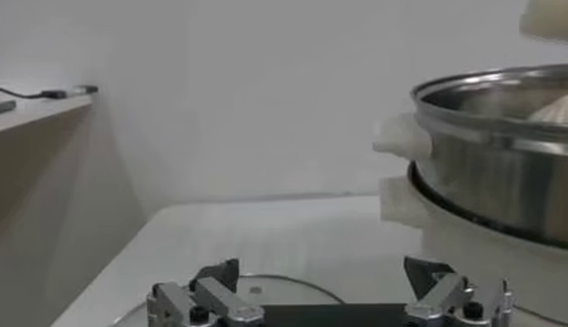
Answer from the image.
1. Please tell me the depth of the surface at <503, 88> as seen from the camera. (Unit: cm) Tell me briefly.
42.4 cm or so.
2. What distance separates the surface at <228, 47> from the surface at <503, 88>, in cm? Tell me briefly.
Looks like 41.3 cm.
3. What's the distance to the surface at <416, 169> from the camera position, in cm? Answer in a sentence.
It's about 35.8 cm away.
4. ok so the surface at <228, 47> and the surface at <378, 294>, which one is further away from the camera in this shot
Answer in a sentence.
The surface at <228, 47> is farther.
